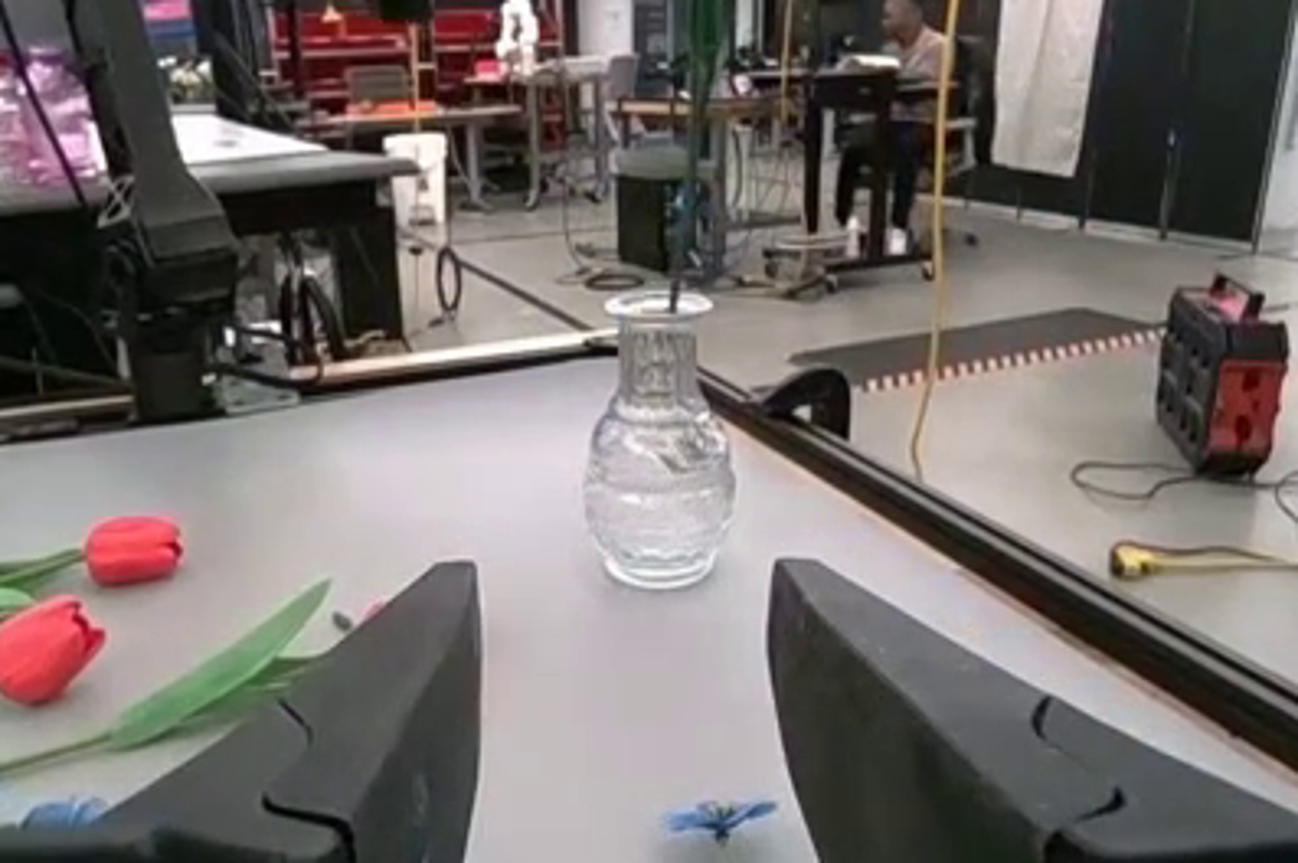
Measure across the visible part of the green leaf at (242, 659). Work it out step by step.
True span ≈ 9.2 cm
Edge pixels: (110, 747), (320, 609)
Apparent span = √((320 − 110)² + (747 − 609)²) = 251 px
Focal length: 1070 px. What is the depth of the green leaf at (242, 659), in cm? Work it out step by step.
Distance = focal length × true span ÷ apparent span = 1070 × 9.2 ÷ 251 = 39.2 cm
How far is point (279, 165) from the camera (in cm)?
125.3
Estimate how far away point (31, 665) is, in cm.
42.5
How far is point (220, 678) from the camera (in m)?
0.418
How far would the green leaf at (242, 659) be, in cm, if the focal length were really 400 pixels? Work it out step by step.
Distance = focal length × true span ÷ apparent span = 400 × 9.2 ÷ 251 = 14.7 cm
